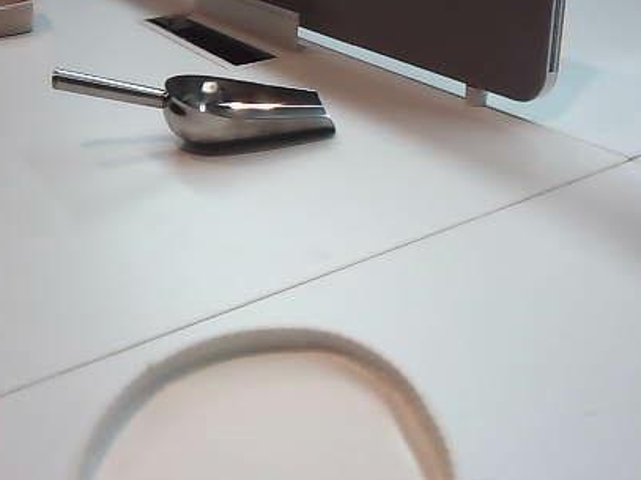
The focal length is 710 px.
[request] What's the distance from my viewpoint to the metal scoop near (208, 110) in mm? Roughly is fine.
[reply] Depth: 661 mm.
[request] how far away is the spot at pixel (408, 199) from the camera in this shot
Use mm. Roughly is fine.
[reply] Approximately 579 mm.
